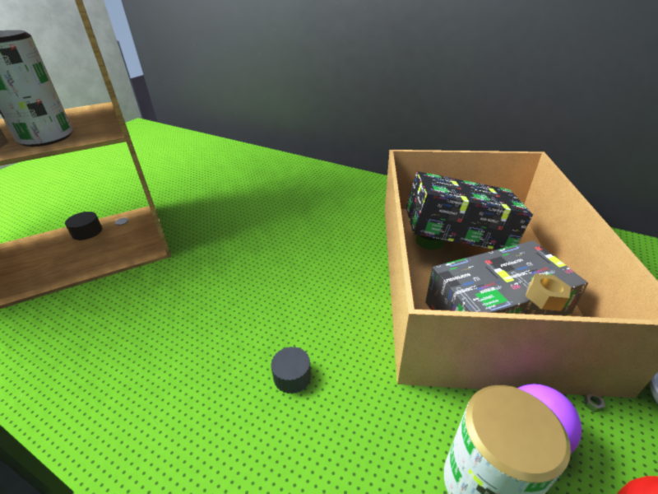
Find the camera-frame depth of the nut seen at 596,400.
About 41.5 centimetres

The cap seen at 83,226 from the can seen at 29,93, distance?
About 25.6 centimetres

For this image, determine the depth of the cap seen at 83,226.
About 64.9 centimetres

